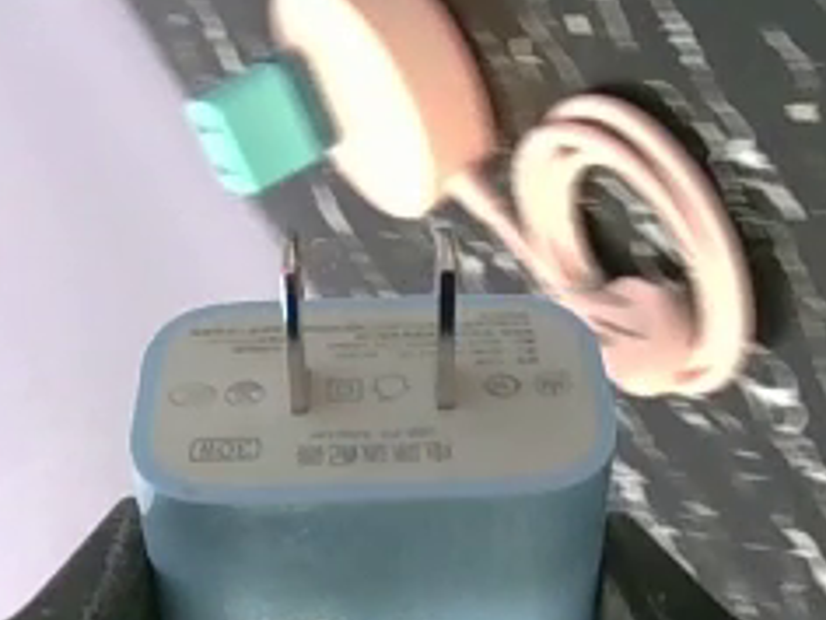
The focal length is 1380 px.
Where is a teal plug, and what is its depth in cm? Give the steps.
Position in the image: (264, 124)
Opposite edges: (208, 152), (318, 98)
Span in pixels = sqrt((318 - 208)^2 + (152 - 98)^2) = 123 px
Actual span ≈ 4.7 cm
Distance from the camera = focal length * actual span / span in pixels = 1380 * 4.7 / 123 = 52.7 cm
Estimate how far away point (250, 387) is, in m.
0.125
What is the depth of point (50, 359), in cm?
82.2
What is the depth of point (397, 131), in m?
0.496
